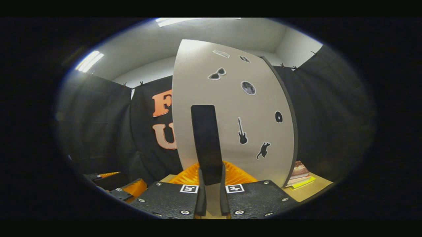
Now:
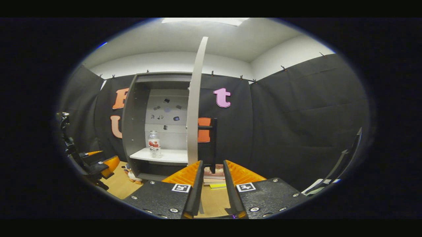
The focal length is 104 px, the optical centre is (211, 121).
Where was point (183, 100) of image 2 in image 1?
hidden
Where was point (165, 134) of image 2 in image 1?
hidden
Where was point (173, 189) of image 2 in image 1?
on the gripper
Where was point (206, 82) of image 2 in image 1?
hidden
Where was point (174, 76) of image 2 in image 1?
hidden
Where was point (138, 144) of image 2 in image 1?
hidden
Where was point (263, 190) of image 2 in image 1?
on the gripper
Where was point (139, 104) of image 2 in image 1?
hidden
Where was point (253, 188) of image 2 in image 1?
on the gripper
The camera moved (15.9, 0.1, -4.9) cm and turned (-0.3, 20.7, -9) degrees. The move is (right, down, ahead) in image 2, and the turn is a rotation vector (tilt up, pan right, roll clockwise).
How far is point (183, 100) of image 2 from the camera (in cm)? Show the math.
Same point in image 1: hidden, so can't triangulate
Depth by eye ≈ 86.7 cm
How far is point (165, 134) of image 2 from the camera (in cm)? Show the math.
Same point in image 1: hidden, so can't triangulate
Depth by eye ≈ 79.5 cm
